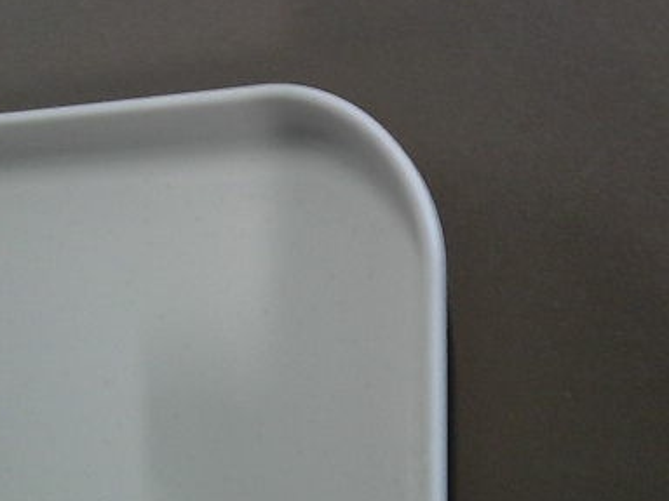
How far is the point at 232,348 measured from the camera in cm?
19.2

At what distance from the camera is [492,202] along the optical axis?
169 mm

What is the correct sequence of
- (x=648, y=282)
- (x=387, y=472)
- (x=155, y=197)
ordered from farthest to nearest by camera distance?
(x=155, y=197)
(x=387, y=472)
(x=648, y=282)

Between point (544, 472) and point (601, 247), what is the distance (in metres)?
0.049

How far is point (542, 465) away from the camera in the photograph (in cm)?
16.7

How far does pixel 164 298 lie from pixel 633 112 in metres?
0.116

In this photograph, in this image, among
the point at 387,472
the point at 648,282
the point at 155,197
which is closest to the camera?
the point at 648,282

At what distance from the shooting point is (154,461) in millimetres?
200

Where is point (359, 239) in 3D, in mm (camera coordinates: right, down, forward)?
(6, -2, 180)

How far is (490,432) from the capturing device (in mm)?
171

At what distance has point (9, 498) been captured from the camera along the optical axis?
0.712ft

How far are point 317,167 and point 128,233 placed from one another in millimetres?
54

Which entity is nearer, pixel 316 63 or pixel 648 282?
pixel 648 282

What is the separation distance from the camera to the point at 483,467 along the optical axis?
0.172 metres

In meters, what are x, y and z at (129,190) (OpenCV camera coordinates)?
(-0.051, -0.015, 0.204)

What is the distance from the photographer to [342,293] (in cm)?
18.1

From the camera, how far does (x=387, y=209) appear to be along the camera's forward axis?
0.178 metres

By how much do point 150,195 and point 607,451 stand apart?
122 mm

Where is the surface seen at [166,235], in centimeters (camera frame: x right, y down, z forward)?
(-4.1, -0.4, 20.0)

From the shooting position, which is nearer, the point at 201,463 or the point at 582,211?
the point at 582,211

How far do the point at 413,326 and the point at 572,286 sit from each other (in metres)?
0.035

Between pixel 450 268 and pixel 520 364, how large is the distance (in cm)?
2.5
